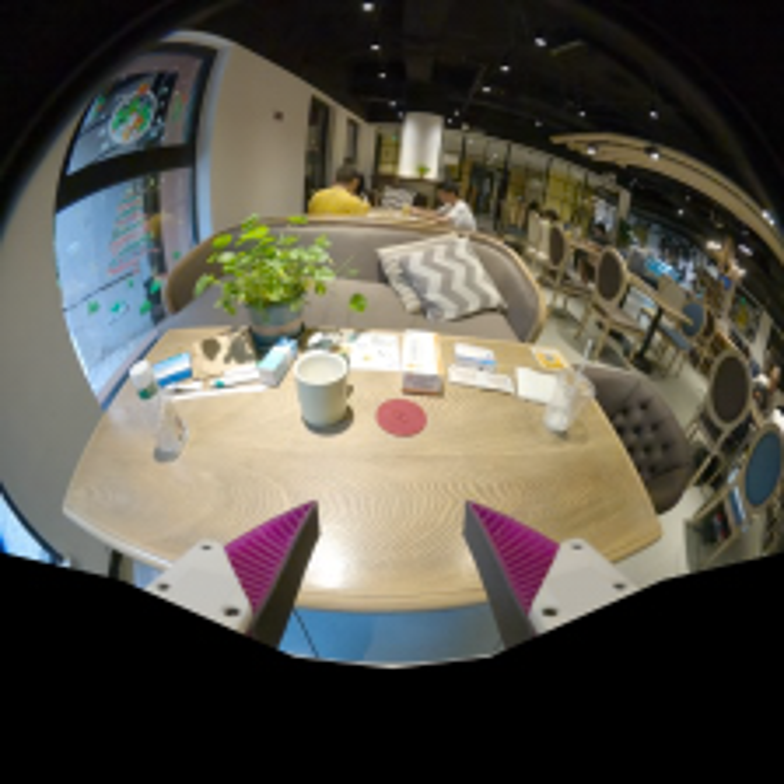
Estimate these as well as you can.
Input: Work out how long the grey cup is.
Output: roughly 0.128 m
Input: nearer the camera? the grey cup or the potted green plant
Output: the grey cup
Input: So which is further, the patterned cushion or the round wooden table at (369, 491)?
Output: the patterned cushion
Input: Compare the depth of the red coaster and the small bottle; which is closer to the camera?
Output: the small bottle
